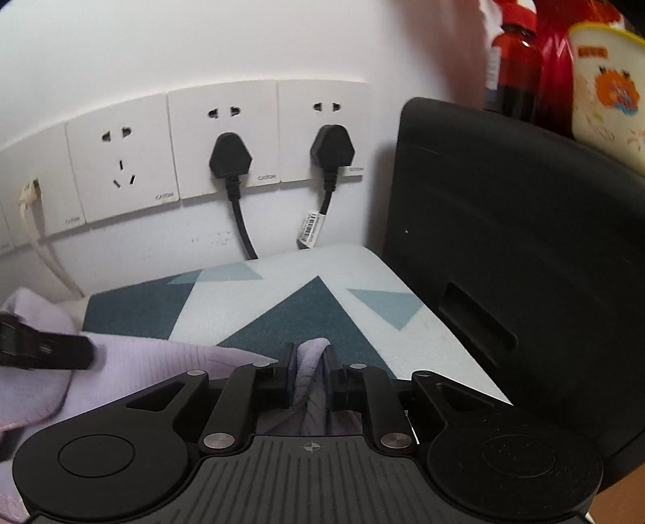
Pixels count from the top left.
Calculate the distance from the surface at (387, 406) to the surface at (366, 221). No need to be exact. Reply in plain English.
Answer: That's roughly 0.25 metres.
Camera distance of the surface at (339, 280)? No need to be exact. Reply in plain English.
Answer: Roughly 0.23 metres from the viewpoint.
Depth check: which is nearer the camera, the surface at (221, 91) or the surface at (387, 406)? Reply in plain English.
Answer: The nearer one is the surface at (387, 406).
Can you measure the surface at (96, 203) to the surface at (496, 268)? No need to be exact. Reply in plain English.
Answer: About 0.27 metres, straight-line.
I want the depth gap: how far behind the surface at (124, 117) is the surface at (366, 221)? No need to be exact. Reply in plain English.
Answer: About 0.14 metres.
In three-dimensional space, how far apart are the surface at (339, 280) and the surface at (124, 117)? No need to be exact. Reply in plain English.
Answer: 0.20 metres or so.
Measured from the camera, is the surface at (96, 203) farther than the surface at (496, 268)? Return a boolean.
Answer: True
